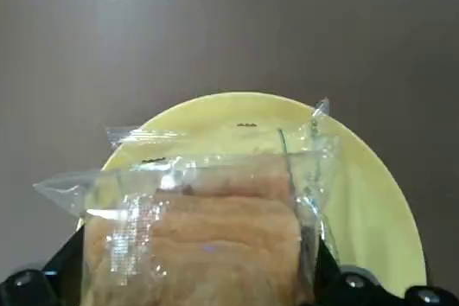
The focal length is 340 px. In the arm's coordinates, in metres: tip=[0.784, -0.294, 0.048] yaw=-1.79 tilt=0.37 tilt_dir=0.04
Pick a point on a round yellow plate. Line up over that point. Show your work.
Round yellow plate: at (374, 203)
Going straight down, the gripper lands at: (201, 229)
Gap right in the image ~ 0.090 m
Gap up in the image ~ 0.011 m
Image right, in the arm's axes = (cos(yaw), sin(yaw)) = (cos(-1.79), sin(-1.79)) = (-0.217, -0.976)
Image up, in the arm's axes = (-sin(yaw), cos(yaw)) = (0.976, -0.217)
Move = gap right * image right + gap up * image up = 0.090 * (-0.217, -0.976) + 0.011 * (0.976, -0.217) = (-0.009, -0.090) m
New position = tip + move = (0.784, -0.294) + (-0.009, -0.090) = (0.775, -0.384) m
Distance to move = sqrt((-0.009)**2 + (-0.090)**2) = 0.090 m
Lined up already (within 0.02 m)? 0.090 >= 0.02, so no
